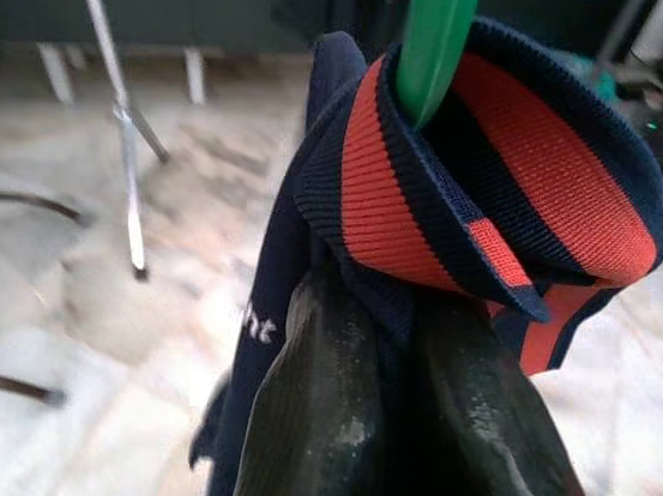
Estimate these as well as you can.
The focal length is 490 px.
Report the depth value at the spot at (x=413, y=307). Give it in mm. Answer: 68
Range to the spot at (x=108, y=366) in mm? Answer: 896
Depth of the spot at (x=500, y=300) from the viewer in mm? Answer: 63
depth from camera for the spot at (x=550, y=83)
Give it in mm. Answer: 62
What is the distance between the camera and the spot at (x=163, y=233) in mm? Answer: 1147
